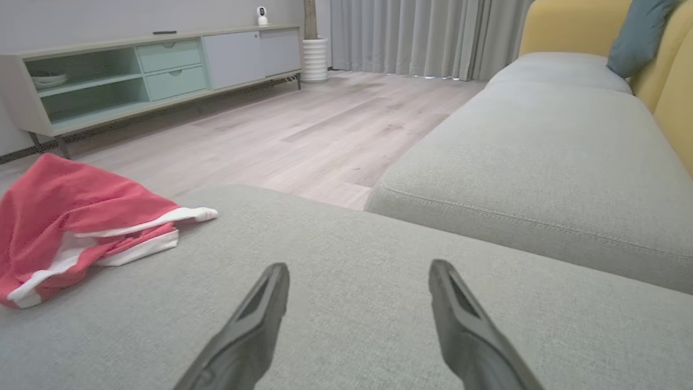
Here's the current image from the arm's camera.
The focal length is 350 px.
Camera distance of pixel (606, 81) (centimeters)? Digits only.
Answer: 146.2
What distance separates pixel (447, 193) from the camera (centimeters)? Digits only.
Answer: 60.0
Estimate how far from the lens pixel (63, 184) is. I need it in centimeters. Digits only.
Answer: 37.7
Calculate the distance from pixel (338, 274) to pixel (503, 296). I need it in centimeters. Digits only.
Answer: 16.0
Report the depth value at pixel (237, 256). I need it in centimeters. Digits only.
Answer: 39.0
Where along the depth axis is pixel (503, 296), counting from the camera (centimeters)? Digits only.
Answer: 30.9
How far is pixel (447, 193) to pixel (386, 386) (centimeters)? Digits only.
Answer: 42.0
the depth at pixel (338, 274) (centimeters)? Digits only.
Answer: 34.8
